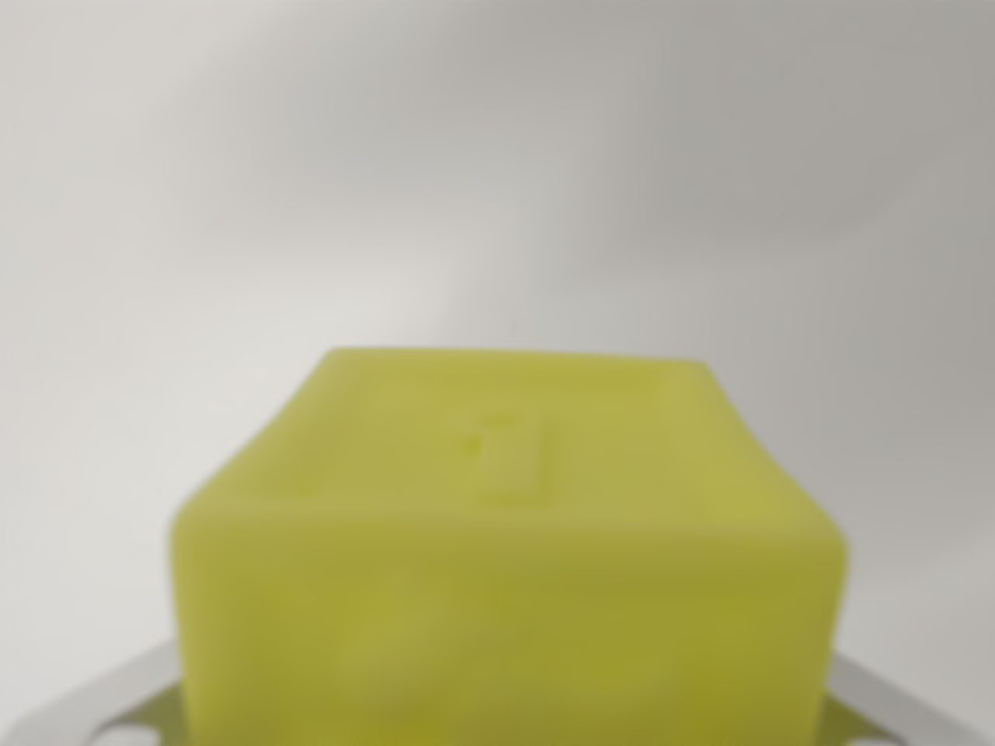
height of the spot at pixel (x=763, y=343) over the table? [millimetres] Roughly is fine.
0
